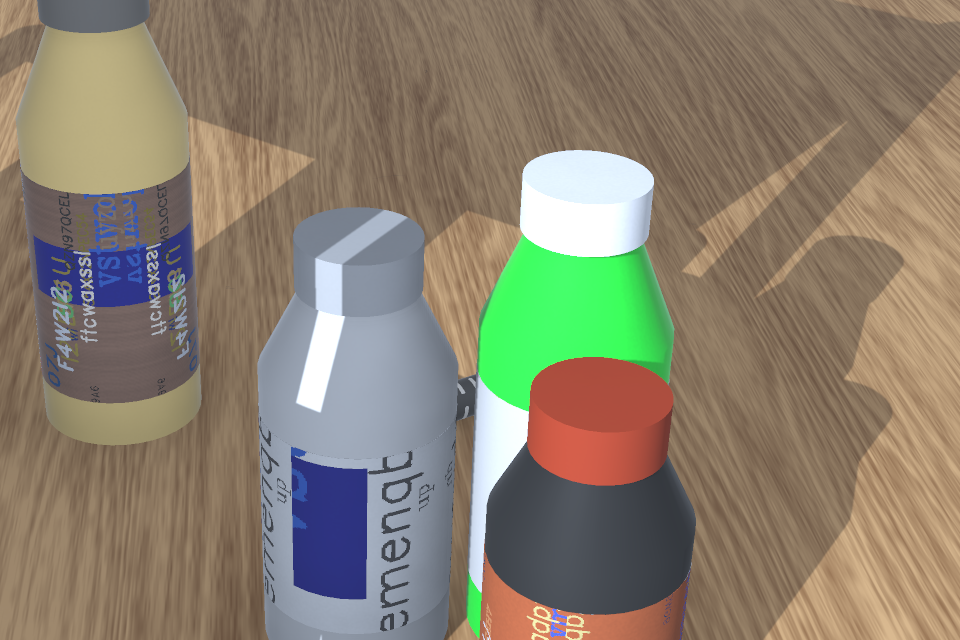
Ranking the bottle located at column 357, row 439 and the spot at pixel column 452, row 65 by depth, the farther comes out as the spot at pixel column 452, row 65.
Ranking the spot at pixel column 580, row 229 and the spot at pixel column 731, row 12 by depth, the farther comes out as the spot at pixel column 731, row 12.
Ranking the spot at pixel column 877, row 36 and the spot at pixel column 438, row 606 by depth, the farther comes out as the spot at pixel column 877, row 36.
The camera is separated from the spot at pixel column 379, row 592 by 0.397m.
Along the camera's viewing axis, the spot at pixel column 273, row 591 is 0.409m out.
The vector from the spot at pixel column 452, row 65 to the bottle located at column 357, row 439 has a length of 0.442m.
